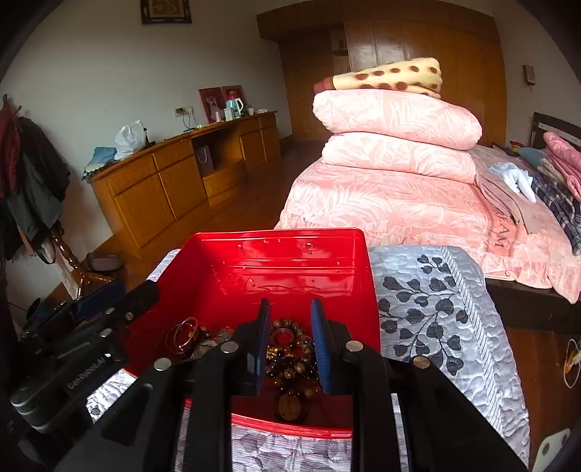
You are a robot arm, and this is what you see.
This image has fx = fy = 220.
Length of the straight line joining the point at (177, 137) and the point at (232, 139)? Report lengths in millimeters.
747 mm
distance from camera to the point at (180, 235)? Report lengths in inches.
60.2 in
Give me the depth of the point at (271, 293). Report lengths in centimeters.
29.9 cm
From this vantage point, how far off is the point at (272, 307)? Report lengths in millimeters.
278 mm
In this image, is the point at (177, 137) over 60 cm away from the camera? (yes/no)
yes
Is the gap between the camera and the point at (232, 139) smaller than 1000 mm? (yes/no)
no
